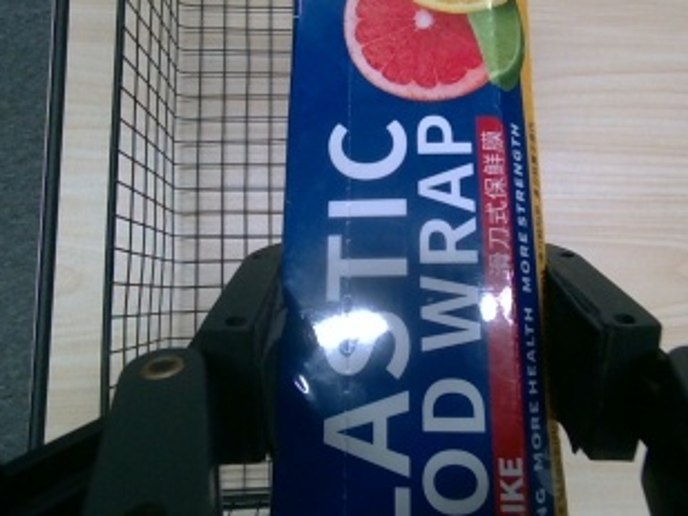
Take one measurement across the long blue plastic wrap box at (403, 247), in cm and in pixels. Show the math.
Real size ≈ 4.5 cm
Opposite edges: (282, 247), (541, 247)
Apparent size = 541 - 282 = 259 px
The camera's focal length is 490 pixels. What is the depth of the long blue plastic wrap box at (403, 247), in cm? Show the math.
Depth = focal length * real size / apparent size = 490 * 4.5 / 259 = 8.5 cm
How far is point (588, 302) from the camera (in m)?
0.075
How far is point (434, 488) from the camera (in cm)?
7.4
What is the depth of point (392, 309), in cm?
8.1
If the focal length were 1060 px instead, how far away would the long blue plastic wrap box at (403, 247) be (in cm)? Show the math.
Depth = focal length * real size / apparent size = 1060 * 4.5 / 259 = 18.4 cm
